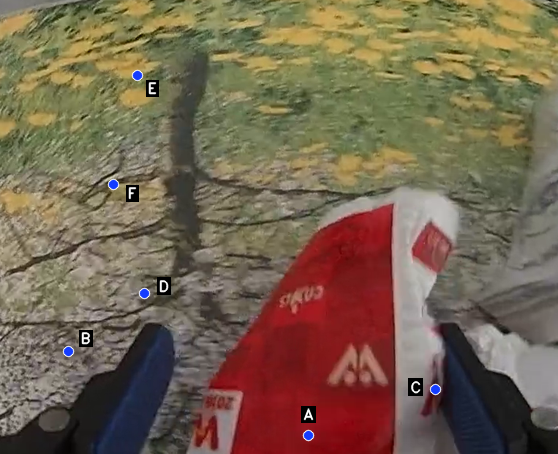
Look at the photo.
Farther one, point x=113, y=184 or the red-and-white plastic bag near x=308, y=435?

point x=113, y=184

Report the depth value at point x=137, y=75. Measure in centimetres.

21.3 centimetres

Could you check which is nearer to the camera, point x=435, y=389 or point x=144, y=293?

point x=435, y=389

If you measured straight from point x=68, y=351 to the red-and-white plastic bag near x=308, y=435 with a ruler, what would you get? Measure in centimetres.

8.9 centimetres

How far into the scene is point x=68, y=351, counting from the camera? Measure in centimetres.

13.8 centimetres

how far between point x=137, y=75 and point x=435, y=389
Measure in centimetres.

19.6 centimetres

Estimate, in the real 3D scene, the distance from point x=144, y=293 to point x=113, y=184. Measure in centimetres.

5.2 centimetres

